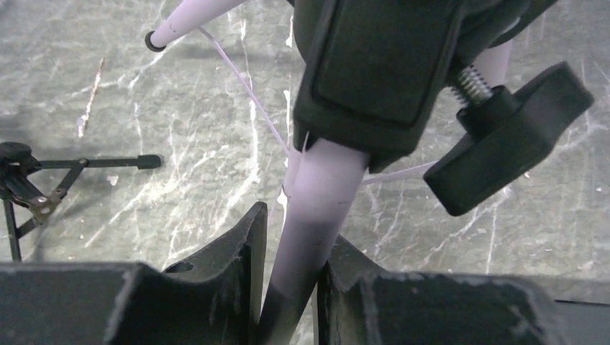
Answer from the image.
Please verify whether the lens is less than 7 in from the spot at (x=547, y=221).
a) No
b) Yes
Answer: a)
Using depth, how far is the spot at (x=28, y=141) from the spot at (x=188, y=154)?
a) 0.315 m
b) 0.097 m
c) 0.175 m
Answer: c)
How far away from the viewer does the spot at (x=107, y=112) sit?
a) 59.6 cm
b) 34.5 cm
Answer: b)
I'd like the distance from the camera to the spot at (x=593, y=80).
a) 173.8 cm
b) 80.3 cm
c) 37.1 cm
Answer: c)
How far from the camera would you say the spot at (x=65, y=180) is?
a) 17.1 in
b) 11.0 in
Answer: b)
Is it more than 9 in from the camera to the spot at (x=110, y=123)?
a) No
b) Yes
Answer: b)
